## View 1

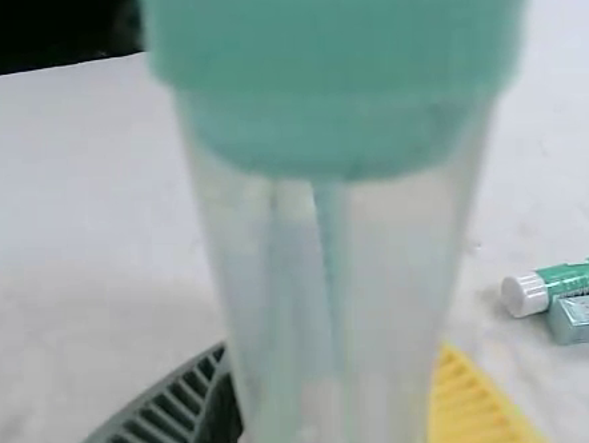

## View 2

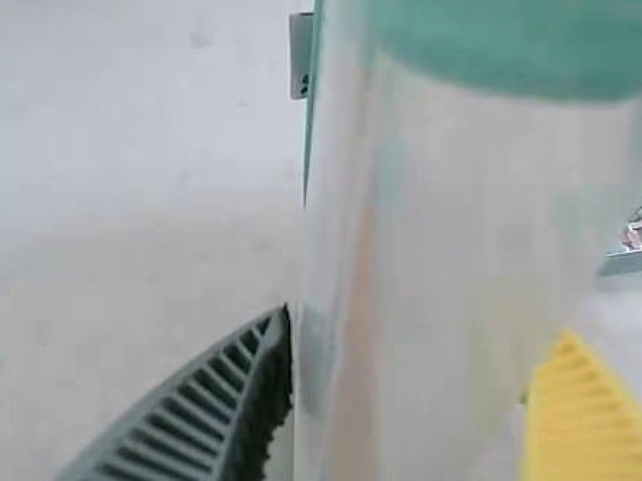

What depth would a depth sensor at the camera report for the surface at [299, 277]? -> About 279mm.
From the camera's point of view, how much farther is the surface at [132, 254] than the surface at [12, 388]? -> About 40mm.
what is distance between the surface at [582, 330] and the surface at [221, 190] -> About 173mm.
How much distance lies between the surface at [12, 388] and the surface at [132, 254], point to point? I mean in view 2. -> About 71mm.
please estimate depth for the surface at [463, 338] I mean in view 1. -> About 282mm.
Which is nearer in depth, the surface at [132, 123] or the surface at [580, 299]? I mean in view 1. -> The surface at [580, 299].
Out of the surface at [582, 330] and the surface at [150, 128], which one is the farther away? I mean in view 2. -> The surface at [150, 128].
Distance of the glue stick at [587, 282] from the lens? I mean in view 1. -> About 285mm.
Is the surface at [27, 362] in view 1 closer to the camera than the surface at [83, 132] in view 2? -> Yes.
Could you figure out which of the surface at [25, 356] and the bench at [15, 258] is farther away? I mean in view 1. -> The bench at [15, 258].
